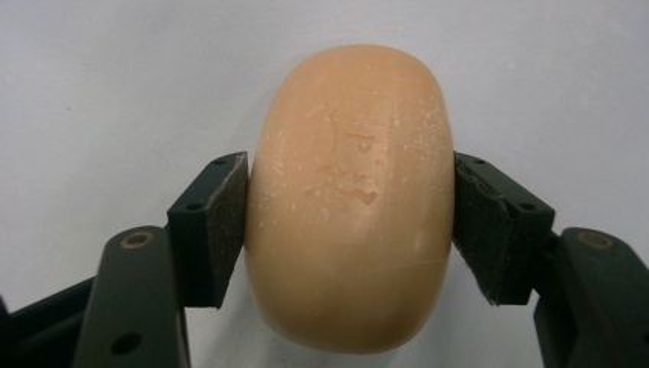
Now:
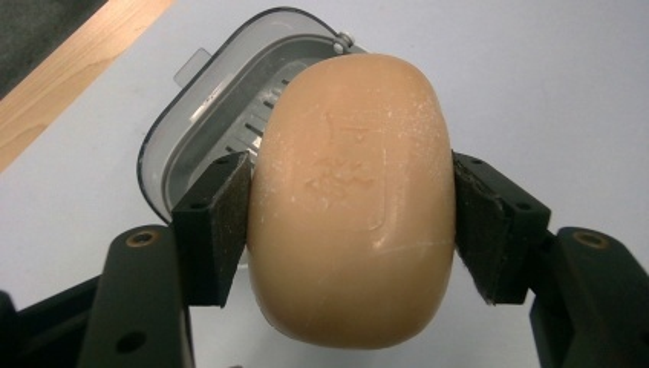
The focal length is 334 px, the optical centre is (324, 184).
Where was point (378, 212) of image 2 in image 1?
moved
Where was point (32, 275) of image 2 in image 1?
out of view
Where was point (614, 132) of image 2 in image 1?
out of view
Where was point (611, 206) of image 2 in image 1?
out of view
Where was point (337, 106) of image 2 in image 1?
moved
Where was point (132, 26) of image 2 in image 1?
out of view
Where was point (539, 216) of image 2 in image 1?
on the gripper
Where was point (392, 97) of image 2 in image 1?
moved
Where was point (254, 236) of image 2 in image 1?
on the gripper
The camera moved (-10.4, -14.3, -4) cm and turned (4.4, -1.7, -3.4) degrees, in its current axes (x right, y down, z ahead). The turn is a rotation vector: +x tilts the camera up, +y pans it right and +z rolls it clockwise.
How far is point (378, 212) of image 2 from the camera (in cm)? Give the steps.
In image 1: it moved, so can't triangulate
Estimated depth ≈ 8.0 cm
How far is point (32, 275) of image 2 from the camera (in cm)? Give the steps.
In image 1: out of view, so can't triangulate
Estimated depth ≈ 19.6 cm
